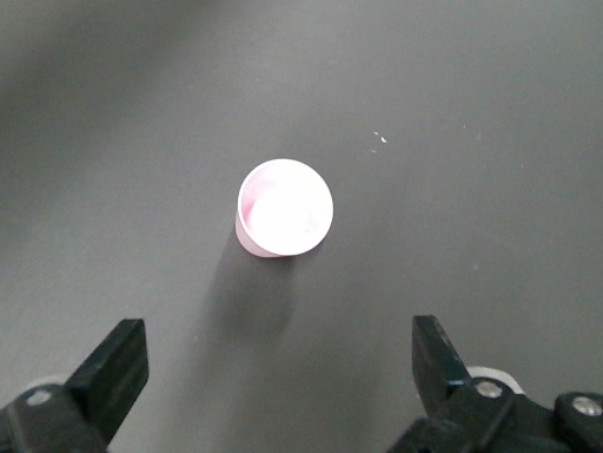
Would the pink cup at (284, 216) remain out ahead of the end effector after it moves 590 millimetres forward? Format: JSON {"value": false}
